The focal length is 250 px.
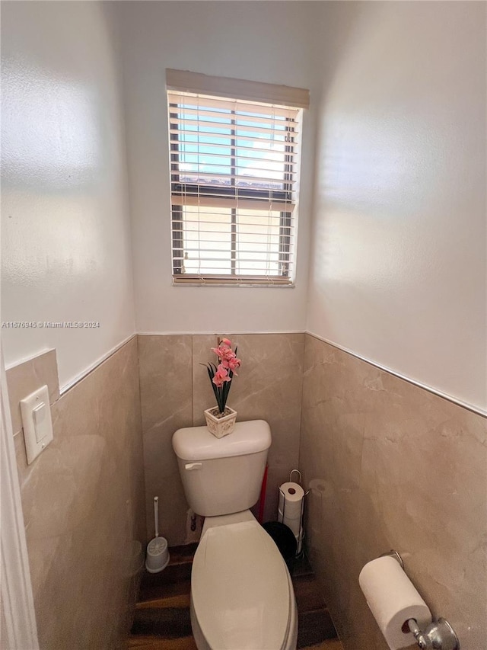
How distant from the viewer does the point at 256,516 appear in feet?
4.73

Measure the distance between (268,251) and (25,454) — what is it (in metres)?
1.16

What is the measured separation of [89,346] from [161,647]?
1.29m

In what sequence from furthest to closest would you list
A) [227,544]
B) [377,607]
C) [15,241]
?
[227,544], [377,607], [15,241]

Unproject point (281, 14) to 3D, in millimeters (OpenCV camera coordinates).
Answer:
(163, -1339, 1093)

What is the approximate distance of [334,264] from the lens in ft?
3.53

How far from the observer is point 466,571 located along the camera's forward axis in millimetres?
551

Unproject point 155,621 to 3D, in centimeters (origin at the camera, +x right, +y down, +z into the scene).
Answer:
(-39, 130, 111)

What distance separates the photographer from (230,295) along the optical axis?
1.25 m

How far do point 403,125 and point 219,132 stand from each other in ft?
2.63

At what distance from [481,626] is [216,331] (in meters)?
1.13

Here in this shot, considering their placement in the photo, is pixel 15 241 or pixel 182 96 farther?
pixel 182 96

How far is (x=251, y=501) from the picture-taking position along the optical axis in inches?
48.4

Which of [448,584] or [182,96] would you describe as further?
[182,96]

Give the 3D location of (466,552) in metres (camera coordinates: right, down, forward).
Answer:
(0.49, 0.49, 0.55)

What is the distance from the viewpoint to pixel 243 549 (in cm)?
102

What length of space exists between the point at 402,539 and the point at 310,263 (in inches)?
42.8

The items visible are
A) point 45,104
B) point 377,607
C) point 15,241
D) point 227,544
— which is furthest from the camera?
point 227,544

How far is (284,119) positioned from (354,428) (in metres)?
1.43

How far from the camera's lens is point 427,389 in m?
0.65

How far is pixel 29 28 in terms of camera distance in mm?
483

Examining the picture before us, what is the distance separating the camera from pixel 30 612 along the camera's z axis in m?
0.45

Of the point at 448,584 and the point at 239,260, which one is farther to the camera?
the point at 239,260
